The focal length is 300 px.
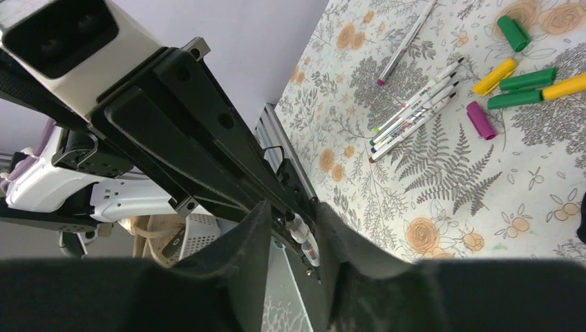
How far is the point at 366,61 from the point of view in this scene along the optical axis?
46.8 cm

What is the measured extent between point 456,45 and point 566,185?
0.189 metres

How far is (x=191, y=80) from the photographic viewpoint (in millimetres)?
159

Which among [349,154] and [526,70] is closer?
[526,70]

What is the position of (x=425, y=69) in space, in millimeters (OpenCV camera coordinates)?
(162, -125, 372)

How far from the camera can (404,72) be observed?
1.312 feet

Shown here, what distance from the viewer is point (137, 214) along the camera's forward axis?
0.459 metres

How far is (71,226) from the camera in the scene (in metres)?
0.428

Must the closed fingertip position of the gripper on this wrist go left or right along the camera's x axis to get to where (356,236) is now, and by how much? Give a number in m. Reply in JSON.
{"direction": "right", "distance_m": 0.021}

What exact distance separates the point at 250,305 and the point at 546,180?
28.2 centimetres

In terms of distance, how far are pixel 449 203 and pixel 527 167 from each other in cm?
7.8

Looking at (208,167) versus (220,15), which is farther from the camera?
(220,15)

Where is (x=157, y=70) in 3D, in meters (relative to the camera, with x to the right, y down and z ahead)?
(-0.071, -0.051, 0.153)

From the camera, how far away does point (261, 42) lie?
2.147 feet

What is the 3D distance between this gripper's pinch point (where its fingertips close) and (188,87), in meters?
0.083

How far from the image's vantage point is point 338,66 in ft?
1.733

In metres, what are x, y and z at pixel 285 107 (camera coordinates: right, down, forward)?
(-0.024, -0.140, 0.677)

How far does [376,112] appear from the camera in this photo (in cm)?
43.2

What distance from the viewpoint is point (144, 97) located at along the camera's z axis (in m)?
0.150

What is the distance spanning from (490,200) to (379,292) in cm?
29.4

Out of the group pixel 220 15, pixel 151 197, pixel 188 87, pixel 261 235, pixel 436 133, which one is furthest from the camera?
pixel 220 15

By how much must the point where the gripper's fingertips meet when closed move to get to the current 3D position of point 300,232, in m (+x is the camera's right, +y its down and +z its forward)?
(0.003, 0.018, 0.018)

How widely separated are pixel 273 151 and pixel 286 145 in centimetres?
5.5

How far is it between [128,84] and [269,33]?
1.820ft

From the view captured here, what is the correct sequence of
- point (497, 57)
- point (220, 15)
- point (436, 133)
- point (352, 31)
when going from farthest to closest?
point (220, 15), point (352, 31), point (436, 133), point (497, 57)

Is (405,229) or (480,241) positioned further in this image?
(405,229)

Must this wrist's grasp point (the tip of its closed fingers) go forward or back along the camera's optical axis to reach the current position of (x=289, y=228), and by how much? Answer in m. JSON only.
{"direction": "forward", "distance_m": 0.020}
